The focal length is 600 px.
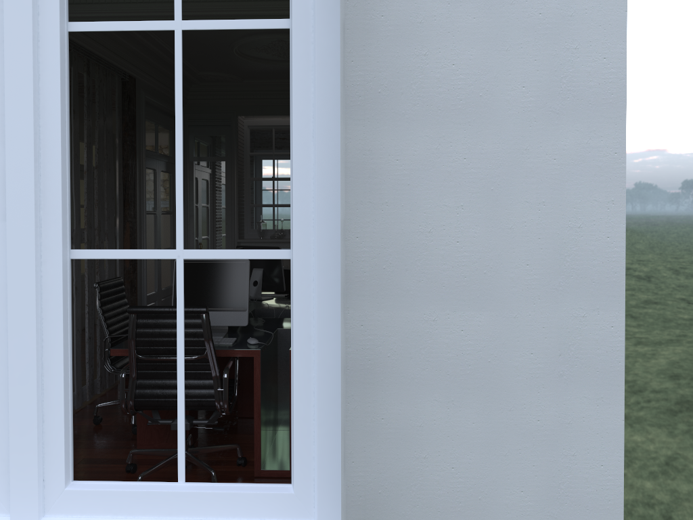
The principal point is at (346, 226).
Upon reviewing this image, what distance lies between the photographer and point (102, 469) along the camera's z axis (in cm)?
353

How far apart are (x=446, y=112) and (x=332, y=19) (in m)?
0.37

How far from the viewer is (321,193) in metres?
1.39

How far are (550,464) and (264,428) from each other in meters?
2.31

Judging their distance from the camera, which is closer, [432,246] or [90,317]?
[432,246]

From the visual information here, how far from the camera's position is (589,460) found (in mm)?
1509

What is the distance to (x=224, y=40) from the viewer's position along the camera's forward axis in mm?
5156

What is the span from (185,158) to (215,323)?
12.4 feet

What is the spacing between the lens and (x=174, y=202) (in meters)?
6.88

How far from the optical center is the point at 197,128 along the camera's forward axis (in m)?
7.06

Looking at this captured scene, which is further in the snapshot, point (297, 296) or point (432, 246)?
point (432, 246)

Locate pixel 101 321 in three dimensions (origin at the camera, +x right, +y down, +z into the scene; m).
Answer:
(-1.72, 0.67, 4.21)

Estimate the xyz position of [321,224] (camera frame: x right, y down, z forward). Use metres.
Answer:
(-0.06, 0.00, 1.39)

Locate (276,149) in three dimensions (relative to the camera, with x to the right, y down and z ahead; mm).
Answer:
(-864, -944, 7394)

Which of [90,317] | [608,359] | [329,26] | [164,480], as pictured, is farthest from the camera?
[90,317]

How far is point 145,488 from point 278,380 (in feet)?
8.60

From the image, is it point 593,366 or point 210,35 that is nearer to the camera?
point 593,366

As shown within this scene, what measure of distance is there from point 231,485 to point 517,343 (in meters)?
0.78

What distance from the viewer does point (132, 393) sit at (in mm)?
3242

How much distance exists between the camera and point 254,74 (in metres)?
6.40

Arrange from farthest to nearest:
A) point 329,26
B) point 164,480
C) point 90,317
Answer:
point 90,317
point 164,480
point 329,26

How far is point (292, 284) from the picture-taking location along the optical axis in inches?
55.7

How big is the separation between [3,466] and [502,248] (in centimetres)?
133
